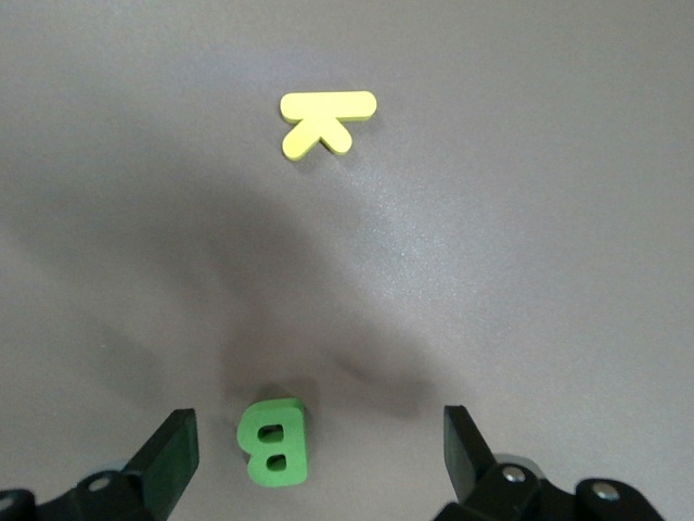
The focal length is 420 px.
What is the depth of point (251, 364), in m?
0.16
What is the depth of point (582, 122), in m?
0.16
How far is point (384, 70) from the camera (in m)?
0.15
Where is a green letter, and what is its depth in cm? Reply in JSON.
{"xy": [271, 433], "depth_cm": 15.7}
